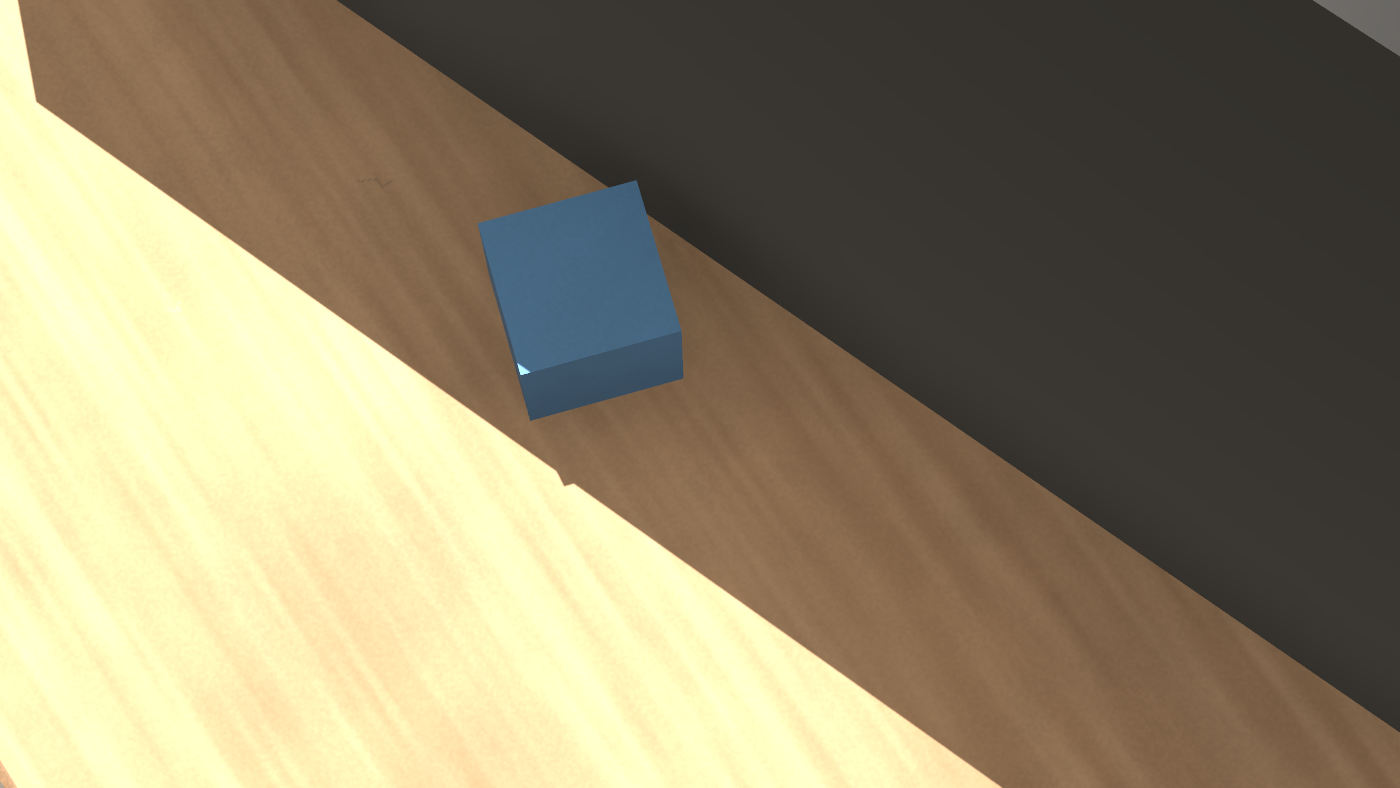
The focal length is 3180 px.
| the spot at pixel [2, 76] z distance from camera | 568 mm |
| estimated depth of the spot at pixel [67, 100] | 567 mm |
| distance between the spot at pixel [1147, 460] and the spot at pixel [2, 76] | 218 mm |
| sensor-to-cube at [583, 300] distance | 527 mm |
| the spot at pixel [270, 723] z distance from camera | 535 mm |
